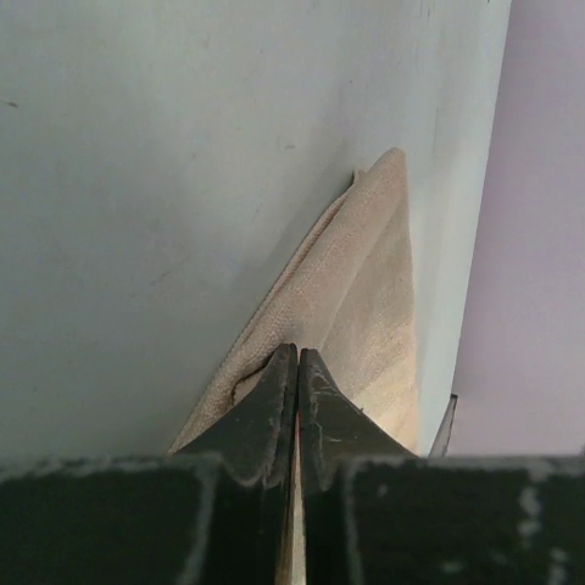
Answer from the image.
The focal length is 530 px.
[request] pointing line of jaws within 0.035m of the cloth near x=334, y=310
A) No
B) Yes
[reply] B
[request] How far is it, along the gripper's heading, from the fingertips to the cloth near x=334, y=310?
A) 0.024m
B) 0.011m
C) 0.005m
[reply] A
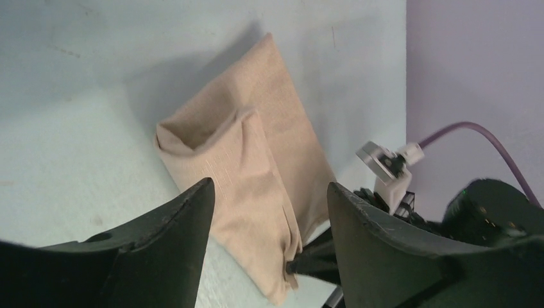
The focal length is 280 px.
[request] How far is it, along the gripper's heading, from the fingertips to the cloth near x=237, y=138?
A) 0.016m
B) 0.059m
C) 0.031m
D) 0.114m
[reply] B
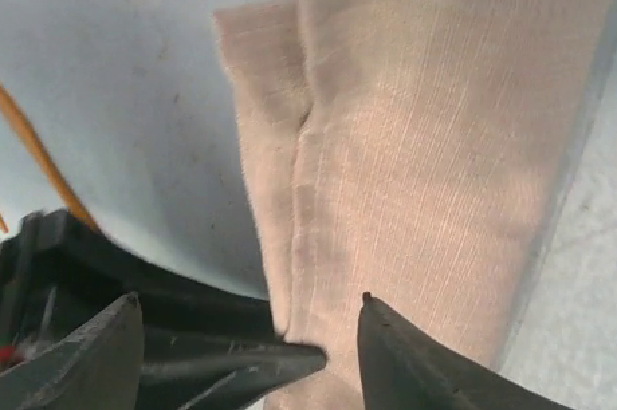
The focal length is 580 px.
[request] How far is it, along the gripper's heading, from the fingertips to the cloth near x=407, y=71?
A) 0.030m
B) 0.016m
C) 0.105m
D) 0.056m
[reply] D
